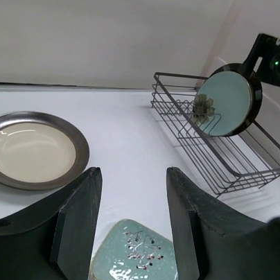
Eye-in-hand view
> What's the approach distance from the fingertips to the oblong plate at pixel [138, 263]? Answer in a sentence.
The fingertips would draw level with the oblong plate at pixel [138, 263] after a forward move of 0.047 m.
